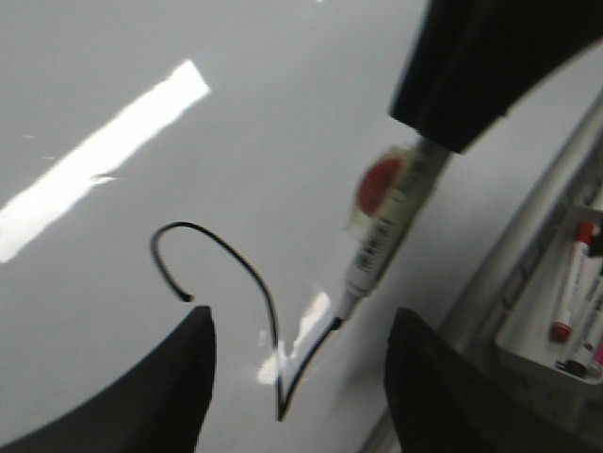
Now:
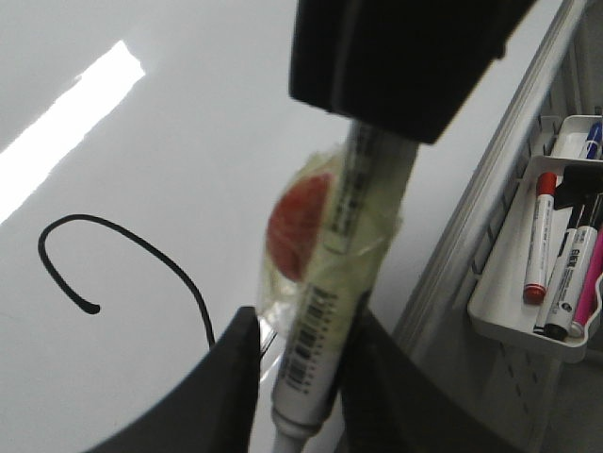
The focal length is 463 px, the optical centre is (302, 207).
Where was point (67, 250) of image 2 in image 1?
[174, 246]
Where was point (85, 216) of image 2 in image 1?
[188, 221]
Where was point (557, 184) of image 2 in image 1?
[593, 233]
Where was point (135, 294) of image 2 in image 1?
[222, 287]
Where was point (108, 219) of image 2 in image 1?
[206, 225]
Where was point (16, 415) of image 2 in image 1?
hidden
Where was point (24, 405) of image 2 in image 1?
hidden
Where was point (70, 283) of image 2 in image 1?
[174, 272]
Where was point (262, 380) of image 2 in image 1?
[315, 370]
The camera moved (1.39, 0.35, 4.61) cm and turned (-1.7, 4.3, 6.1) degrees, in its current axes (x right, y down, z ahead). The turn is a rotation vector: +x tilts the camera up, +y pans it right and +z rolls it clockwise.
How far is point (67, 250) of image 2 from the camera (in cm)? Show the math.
Match in image 1: (174, 246)
Lens distortion: small
With the camera's turn undone = (174, 246) rotated by (1.7, -4.3, -6.1) degrees = (140, 248)
Shift in x = 140 - 67 = 73 px
Pixels from centre = 140 - 302 = -162 px
Depth = (focal length * move right - pixels from centre * move ahead) / shift = (463 * 1.39 - (-162) * 4.61) / 73 = (643.57 - (-746.82)) / 73 = 1390.39 / 73 = 19.0 cm
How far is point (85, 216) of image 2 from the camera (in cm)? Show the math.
Match in image 1: (188, 221)
Lens distortion: small
With the camera's turn undone = (188, 221) rotated by (1.7, -4.3, -6.1) degrees = (152, 222)
Shift in x = 152 - 85 = 67 px
Pixels from centre = 152 - 302 = -150 px
Depth = (focal length * move right - pixels from centre * move ahead) / shift = (463 * 1.39 - (-150) * 4.61) / 67 = (643.57 - (-691.5)) / 67 = 1335.07 / 67 = 19.9 cm
